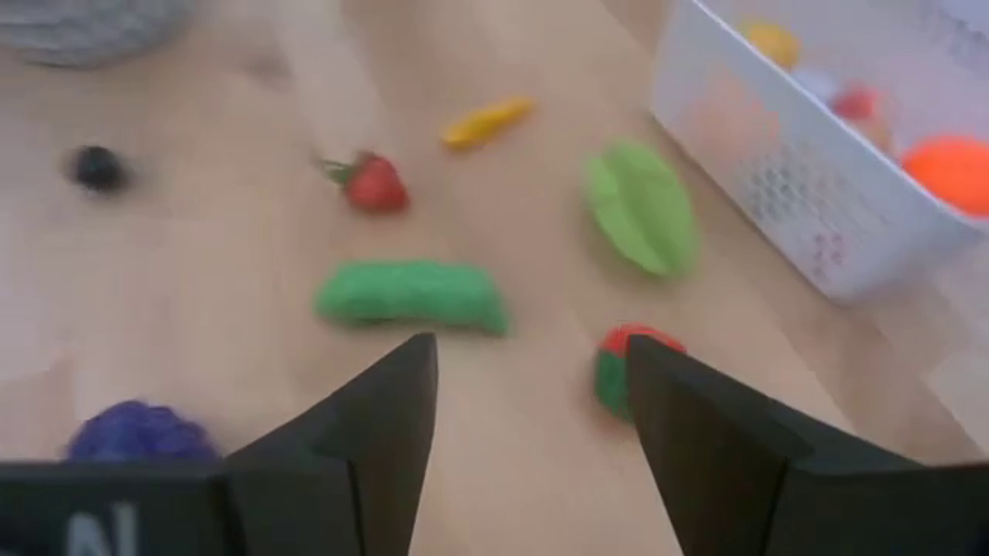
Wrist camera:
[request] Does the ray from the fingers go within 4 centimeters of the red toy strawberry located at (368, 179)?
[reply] Nope.
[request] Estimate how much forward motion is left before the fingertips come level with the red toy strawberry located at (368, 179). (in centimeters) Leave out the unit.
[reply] 16.9
